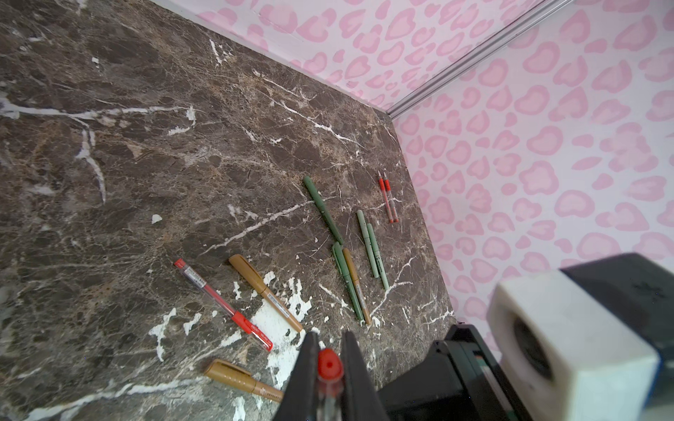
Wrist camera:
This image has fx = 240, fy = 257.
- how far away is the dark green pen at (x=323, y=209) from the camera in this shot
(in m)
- 0.435 m.
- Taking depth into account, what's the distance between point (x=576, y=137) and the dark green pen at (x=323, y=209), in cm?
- 67.2 cm.
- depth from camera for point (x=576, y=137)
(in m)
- 0.590 m.
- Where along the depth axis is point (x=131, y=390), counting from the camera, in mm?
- 204 mm.
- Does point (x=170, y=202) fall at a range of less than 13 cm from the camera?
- No.
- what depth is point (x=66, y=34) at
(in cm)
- 24.5 cm.
